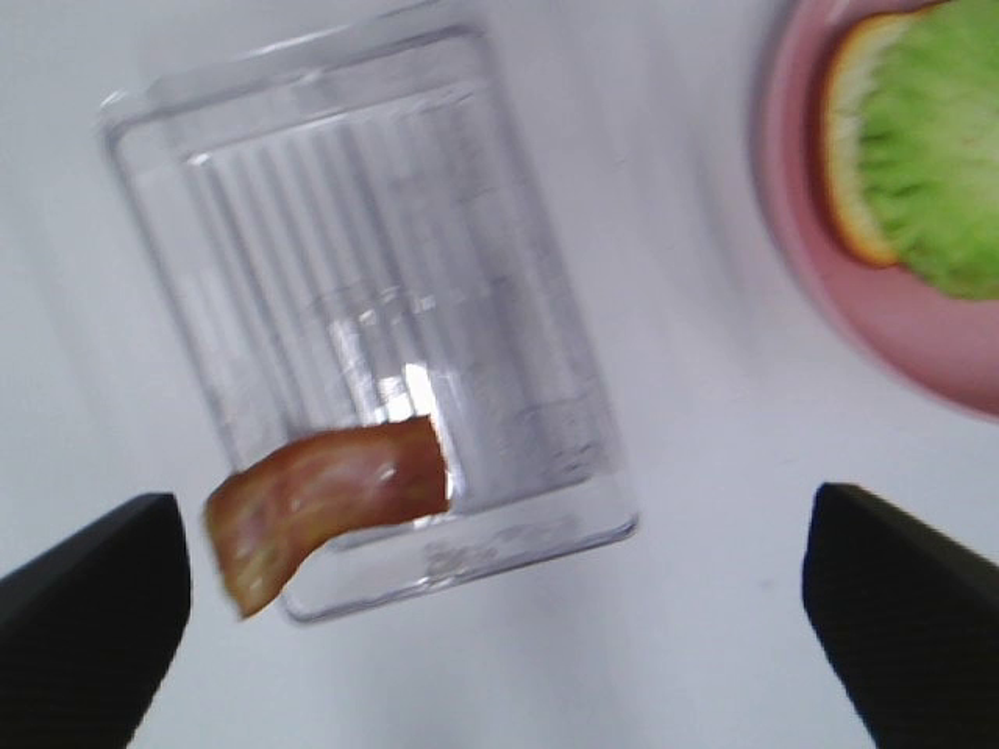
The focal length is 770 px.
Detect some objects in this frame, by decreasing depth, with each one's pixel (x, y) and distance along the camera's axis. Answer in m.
clear plastic tray: [347, 227], 0.312 m
pink bowl: [948, 347], 0.309 m
bread slice: [848, 80], 0.282 m
brown glossy food piece: [267, 517], 0.275 m

